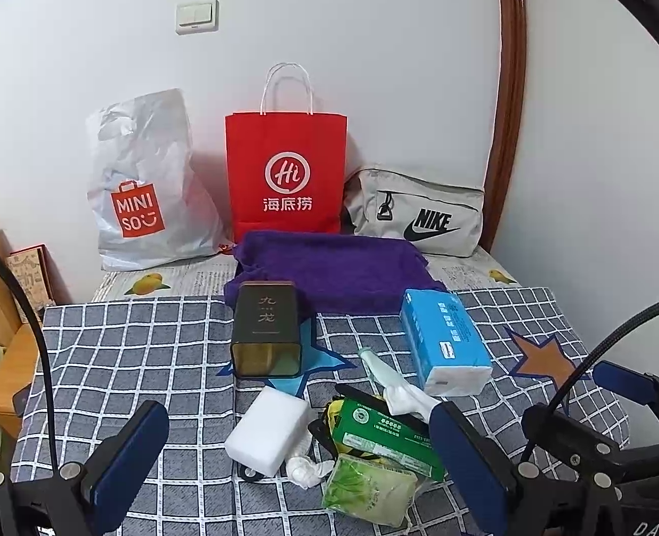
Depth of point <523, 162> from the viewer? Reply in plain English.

The depth at point <523, 162> is 73.5 cm.

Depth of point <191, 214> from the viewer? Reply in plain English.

Along the camera's viewing axis, point <191, 214> is 51.6 cm out.

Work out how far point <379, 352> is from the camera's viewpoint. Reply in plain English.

The distance from the camera to point <379, 352> is 41.2 cm.

